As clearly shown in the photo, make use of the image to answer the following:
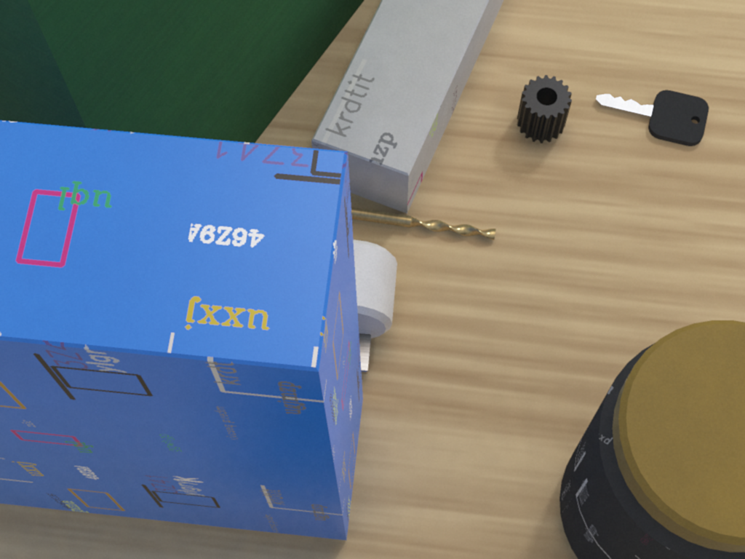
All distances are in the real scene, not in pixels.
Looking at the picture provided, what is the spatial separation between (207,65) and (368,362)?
0.450 ft

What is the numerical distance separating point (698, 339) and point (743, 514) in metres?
0.056

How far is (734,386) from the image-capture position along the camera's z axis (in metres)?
0.373

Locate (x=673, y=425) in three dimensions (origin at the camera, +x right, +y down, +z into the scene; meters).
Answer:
(0.093, 0.045, 0.368)

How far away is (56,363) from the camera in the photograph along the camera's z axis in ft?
0.974

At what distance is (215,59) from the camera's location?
1.530 feet

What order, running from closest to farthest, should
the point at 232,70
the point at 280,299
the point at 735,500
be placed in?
1. the point at 280,299
2. the point at 735,500
3. the point at 232,70

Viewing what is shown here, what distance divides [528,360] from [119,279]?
0.253m

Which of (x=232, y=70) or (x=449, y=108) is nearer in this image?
(x=232, y=70)

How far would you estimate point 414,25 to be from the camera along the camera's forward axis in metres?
0.527

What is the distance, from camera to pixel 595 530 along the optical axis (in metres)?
0.423

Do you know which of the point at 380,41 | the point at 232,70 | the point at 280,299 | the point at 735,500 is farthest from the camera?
the point at 380,41

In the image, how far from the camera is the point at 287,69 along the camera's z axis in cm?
53.7

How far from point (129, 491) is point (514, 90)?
258 mm

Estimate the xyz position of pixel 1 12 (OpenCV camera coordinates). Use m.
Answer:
(-0.112, -0.080, 0.360)

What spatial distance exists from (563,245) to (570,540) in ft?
0.433

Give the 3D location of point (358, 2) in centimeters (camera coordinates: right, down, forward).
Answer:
(-0.7, -13.3, 57.2)

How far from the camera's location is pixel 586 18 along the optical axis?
572 mm

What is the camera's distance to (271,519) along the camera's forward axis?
45.3 cm

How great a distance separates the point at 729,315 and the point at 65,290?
0.320 m

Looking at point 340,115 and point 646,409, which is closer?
point 646,409

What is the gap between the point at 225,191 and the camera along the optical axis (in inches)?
11.74

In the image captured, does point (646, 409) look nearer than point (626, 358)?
Yes
